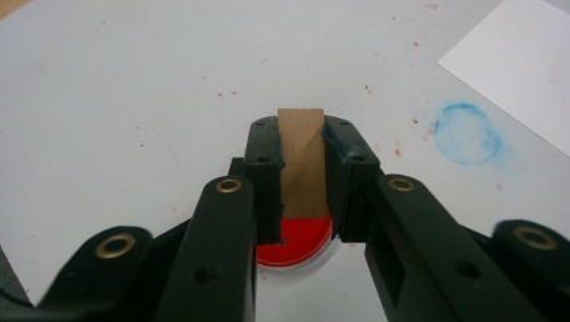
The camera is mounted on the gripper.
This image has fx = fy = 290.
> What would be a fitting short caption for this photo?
Robot gripper at work over a marked white table
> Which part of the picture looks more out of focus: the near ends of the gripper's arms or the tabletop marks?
The near ends of the arms
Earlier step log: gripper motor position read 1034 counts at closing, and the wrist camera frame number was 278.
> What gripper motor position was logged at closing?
1034 counts
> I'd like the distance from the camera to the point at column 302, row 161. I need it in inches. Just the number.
4.1
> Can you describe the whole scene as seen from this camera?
A black gripper with brass-coloured rings at its joints holds a tan wooden block between its fingers. Below it is a round red object on a white surface dotted with small red marks. A blue ring-shaped smudge and a white sheet are over to the right.
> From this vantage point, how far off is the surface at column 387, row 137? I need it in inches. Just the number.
8.6
